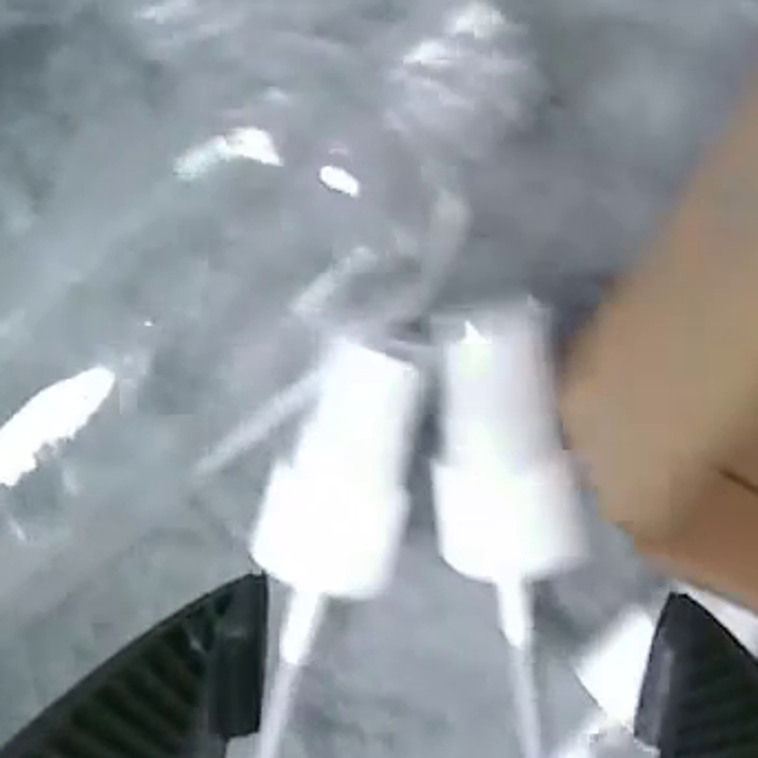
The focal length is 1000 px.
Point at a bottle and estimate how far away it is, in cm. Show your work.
Pixel: (131, 349)
Edge pixels: (71, 169), (274, 425)
Size in the image = sqrt((274 - 71)^2 + (425 - 169)^2) = 327 px
True size ≈ 5.1 cm
Distance = focal length * true size / size in the image = 1000 * 5.1 / 327 = 15.6 cm
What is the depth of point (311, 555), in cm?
16.8
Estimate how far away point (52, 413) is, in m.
0.17
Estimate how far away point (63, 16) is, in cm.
14.6
